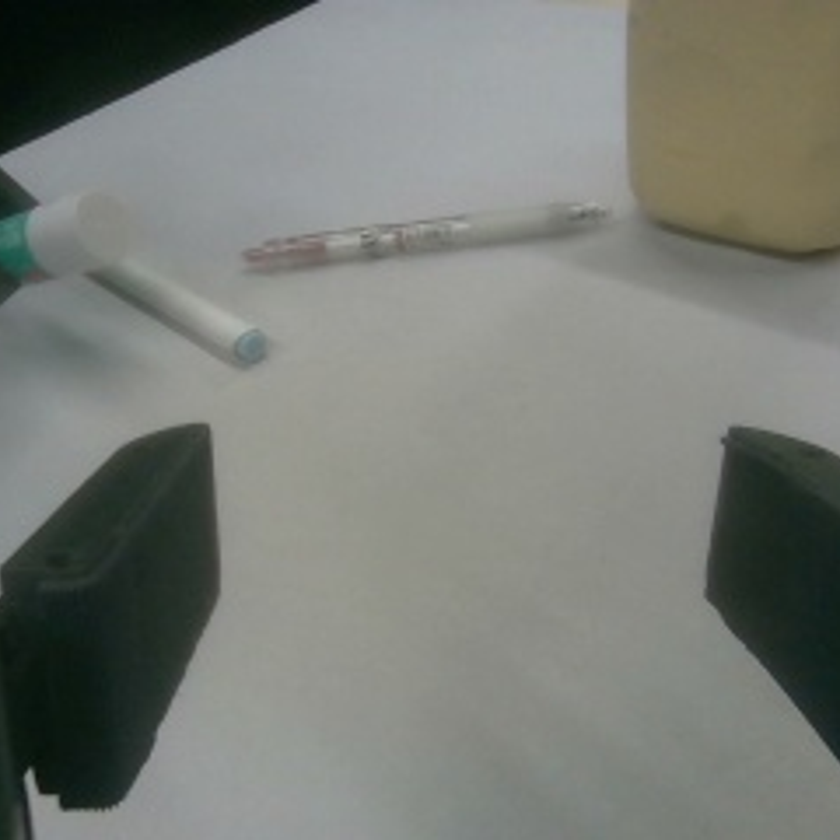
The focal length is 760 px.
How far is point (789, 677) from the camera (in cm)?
8.5
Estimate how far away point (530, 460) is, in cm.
21.5
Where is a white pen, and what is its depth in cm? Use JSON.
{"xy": [376, 239], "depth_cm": 30.4}
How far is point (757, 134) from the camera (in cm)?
23.0
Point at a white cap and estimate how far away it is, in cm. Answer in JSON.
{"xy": [78, 229], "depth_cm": 25.4}
